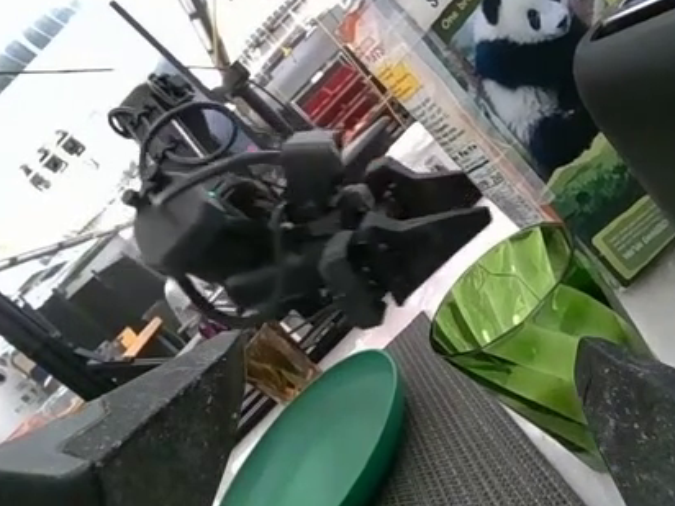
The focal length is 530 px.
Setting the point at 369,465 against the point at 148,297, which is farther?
the point at 148,297

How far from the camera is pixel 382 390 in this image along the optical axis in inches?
20.15

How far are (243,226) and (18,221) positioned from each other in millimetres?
4251

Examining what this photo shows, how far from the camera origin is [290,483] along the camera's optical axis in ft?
1.805

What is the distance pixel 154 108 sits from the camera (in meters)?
0.522

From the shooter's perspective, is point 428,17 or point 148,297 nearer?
point 428,17

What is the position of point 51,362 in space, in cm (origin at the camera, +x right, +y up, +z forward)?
(-39.8, -15.3, 74.9)

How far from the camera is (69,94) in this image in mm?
3868

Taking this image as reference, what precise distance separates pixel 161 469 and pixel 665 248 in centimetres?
41.2

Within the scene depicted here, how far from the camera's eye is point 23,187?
391.3 cm

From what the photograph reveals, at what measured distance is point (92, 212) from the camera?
409.4cm

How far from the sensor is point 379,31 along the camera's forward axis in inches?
13.30

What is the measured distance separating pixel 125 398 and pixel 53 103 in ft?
14.435

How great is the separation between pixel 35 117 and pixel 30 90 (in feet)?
0.579

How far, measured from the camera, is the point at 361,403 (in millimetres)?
535

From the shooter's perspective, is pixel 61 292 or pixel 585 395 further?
pixel 61 292

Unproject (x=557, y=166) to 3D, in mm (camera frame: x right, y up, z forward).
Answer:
(154, 61, 364)

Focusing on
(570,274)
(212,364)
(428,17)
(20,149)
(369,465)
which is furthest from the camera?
(20,149)

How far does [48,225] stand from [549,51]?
14.207ft

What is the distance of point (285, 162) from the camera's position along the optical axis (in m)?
0.353

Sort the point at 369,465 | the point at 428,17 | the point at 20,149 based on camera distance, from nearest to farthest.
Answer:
the point at 428,17
the point at 369,465
the point at 20,149

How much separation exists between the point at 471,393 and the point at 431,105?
237 mm

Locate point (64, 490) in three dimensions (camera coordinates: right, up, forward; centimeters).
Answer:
(-2.7, -2.4, 5.3)
